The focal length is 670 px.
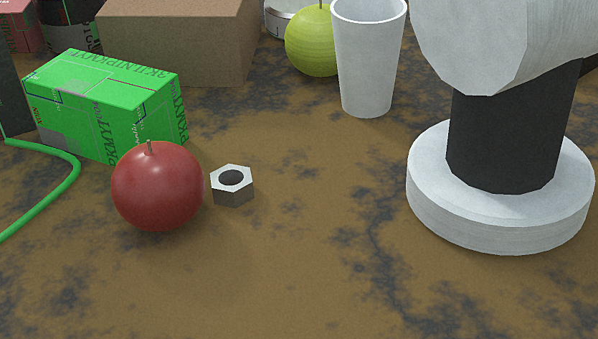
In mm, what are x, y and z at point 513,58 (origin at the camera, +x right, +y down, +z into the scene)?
(119, -61, 368)

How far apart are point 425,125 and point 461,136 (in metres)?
0.136

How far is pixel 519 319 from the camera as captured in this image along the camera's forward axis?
0.425 meters

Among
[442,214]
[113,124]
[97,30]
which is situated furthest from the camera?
[97,30]

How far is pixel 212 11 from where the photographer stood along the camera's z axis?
2.043 feet

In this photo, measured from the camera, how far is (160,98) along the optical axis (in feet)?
1.779

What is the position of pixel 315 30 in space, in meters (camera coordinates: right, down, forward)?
(0.016, -0.130, 0.624)

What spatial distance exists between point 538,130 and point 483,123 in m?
0.035

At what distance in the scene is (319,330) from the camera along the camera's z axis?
0.425 m

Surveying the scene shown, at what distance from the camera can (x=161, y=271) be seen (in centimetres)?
47.1

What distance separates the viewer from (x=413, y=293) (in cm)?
44.5

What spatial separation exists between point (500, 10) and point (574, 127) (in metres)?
0.262

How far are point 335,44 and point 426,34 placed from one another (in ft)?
0.522

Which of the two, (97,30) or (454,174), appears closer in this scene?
(454,174)

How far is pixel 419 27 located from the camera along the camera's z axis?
1.421 ft

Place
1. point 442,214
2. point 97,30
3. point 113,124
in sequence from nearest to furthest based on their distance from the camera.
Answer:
point 442,214 < point 113,124 < point 97,30

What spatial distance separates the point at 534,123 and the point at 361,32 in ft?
0.581

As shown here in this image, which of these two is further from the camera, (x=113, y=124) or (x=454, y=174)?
(x=113, y=124)

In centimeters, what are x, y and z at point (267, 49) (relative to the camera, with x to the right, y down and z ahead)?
(-3.4, -12.9, 72.1)

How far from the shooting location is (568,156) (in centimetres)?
49.6

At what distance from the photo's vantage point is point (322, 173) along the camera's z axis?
55.0 cm

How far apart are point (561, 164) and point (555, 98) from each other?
0.284ft

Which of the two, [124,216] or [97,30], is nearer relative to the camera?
[124,216]
